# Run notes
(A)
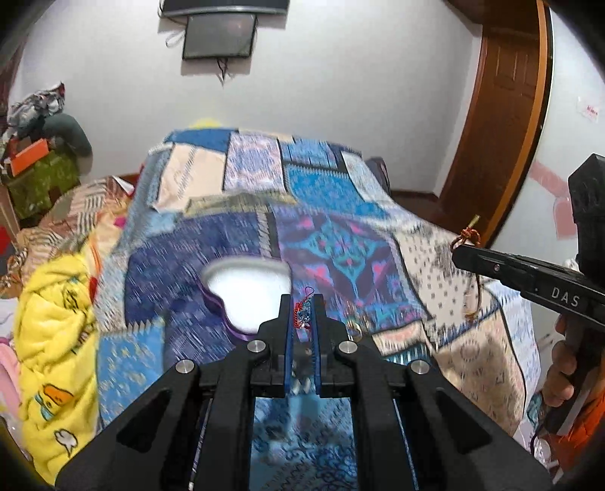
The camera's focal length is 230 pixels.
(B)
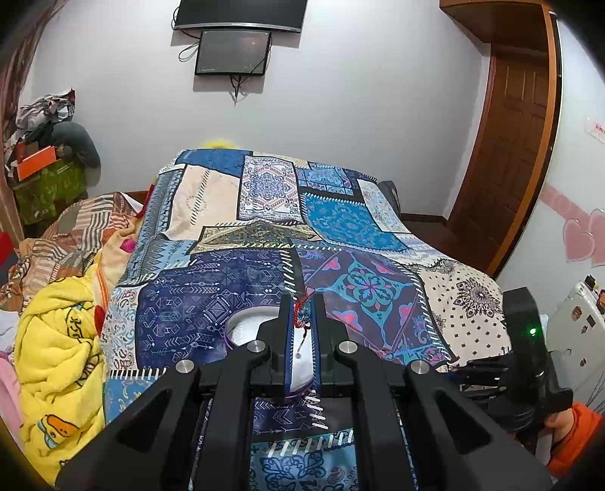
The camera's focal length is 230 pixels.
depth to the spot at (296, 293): 28cm
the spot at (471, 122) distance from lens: 150cm
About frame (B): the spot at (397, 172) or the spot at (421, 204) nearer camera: the spot at (397, 172)
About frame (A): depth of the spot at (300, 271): 29cm
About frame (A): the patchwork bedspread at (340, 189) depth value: 67cm
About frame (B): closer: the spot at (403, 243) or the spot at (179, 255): the spot at (179, 255)
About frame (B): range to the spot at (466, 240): 173cm
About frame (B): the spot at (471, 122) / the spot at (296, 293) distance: 230cm
